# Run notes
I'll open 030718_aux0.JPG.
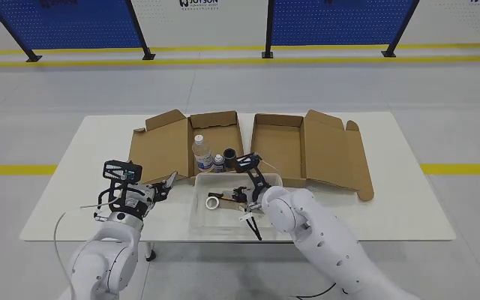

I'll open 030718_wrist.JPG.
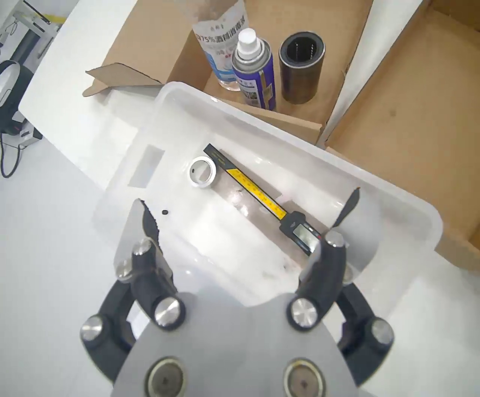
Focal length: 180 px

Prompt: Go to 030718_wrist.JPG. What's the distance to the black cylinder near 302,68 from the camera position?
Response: Its depth is about 19.1 centimetres.

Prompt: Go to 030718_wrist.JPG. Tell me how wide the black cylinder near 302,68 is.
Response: 4.7 centimetres wide.

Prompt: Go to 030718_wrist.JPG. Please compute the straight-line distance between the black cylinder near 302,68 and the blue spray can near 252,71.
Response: ~5.7 centimetres

